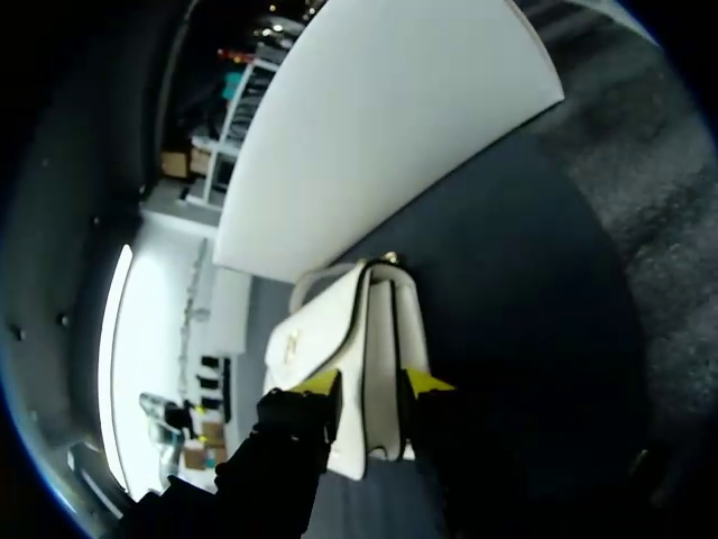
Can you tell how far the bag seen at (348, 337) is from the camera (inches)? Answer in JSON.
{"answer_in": 5.2}
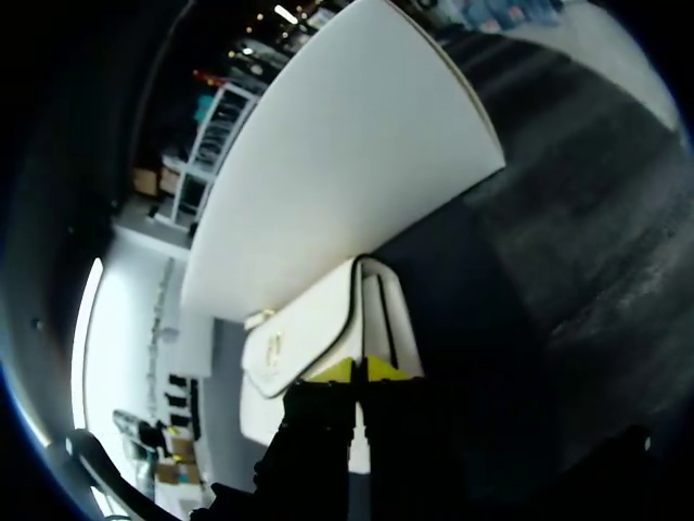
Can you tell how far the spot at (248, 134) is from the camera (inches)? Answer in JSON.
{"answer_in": 4.0}
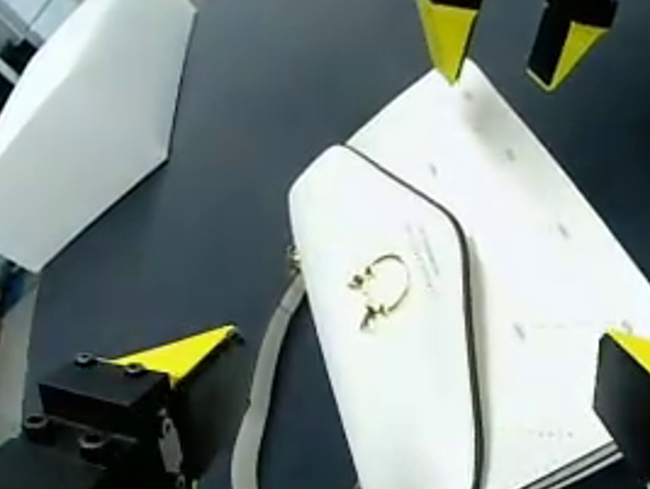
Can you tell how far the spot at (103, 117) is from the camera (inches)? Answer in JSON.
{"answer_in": 19.4}
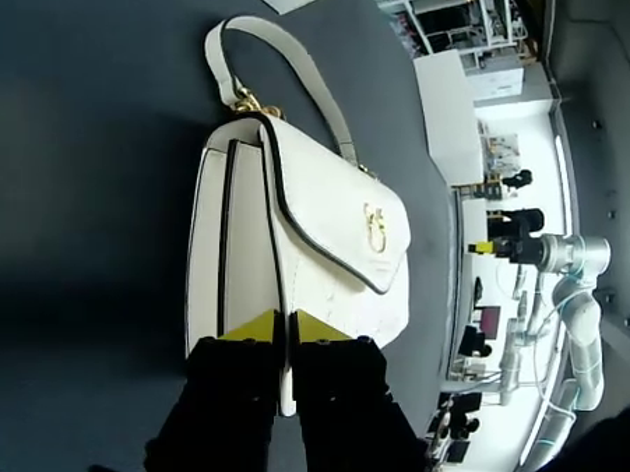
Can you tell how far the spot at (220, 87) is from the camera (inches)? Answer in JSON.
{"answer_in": 6.2}
